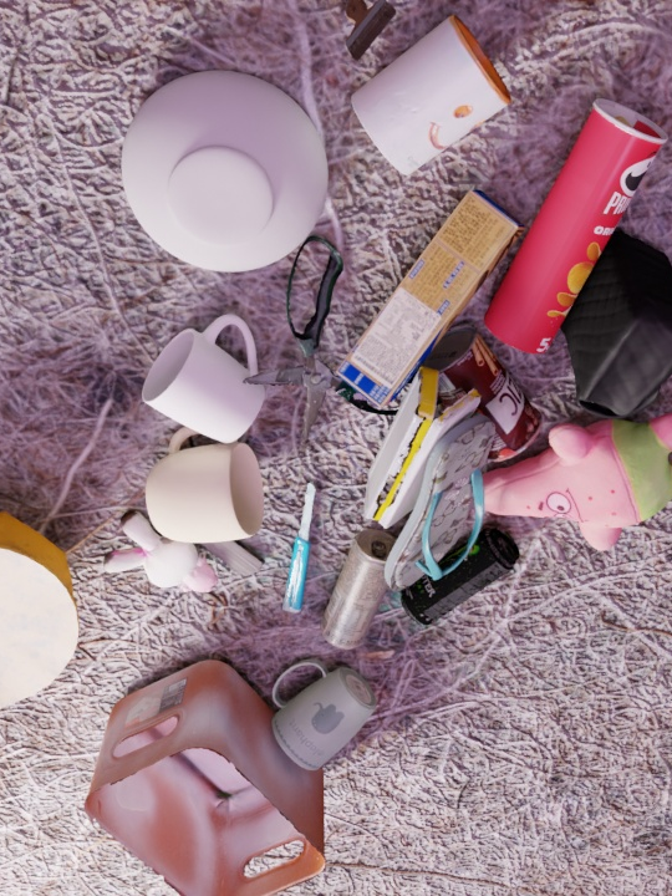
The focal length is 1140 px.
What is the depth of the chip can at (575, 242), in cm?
101.0
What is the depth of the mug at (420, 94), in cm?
92.9
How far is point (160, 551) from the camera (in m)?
1.19
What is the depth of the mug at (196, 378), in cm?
107.2
